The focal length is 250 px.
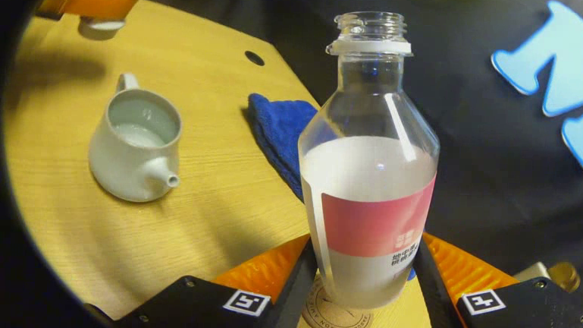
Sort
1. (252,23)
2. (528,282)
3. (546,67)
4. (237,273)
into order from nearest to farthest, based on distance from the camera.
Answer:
(528,282), (237,273), (546,67), (252,23)

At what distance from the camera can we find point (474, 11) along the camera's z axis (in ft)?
1.03

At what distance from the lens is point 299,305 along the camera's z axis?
3.75 inches

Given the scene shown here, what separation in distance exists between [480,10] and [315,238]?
1.954 ft

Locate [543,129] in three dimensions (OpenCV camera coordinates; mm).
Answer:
(469, -58, 269)

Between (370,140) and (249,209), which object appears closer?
(370,140)

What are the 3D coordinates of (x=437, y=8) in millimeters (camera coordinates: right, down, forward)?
(303, -400, 368)

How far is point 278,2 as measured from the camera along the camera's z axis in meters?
0.57

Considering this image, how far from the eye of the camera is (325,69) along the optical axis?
59.0 cm

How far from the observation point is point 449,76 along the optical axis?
38.4 centimetres

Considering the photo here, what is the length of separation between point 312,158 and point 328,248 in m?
0.05

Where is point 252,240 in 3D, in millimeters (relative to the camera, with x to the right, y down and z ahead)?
(-40, 80, 217)

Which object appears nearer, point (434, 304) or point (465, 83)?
point (434, 304)

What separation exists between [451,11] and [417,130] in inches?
21.33

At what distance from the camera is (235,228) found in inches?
8.54

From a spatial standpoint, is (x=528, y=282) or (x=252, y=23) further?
(x=252, y=23)

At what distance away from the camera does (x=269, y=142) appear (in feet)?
1.06

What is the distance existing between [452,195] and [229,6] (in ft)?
2.83

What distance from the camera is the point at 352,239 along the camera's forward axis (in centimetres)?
8.8

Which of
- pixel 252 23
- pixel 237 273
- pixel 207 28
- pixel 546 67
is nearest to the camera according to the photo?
pixel 237 273

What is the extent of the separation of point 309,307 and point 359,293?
9.8 centimetres

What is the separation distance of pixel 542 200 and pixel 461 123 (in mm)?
262

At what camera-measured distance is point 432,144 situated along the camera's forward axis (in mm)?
80
